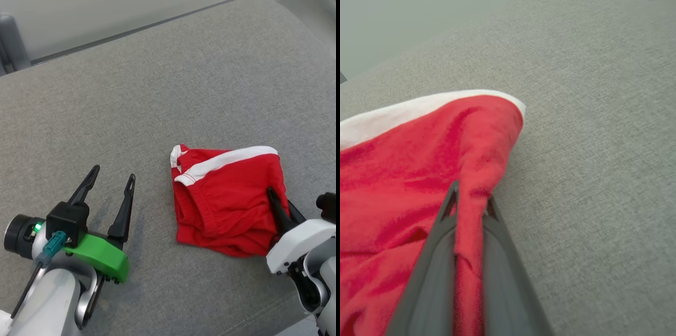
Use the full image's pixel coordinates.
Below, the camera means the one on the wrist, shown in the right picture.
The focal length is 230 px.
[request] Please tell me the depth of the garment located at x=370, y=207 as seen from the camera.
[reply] 10 cm
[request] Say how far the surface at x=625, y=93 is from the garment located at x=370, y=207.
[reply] 18 cm
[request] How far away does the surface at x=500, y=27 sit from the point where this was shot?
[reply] 29 cm
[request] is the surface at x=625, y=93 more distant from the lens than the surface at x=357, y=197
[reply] yes
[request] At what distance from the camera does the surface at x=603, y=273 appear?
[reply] 12 cm
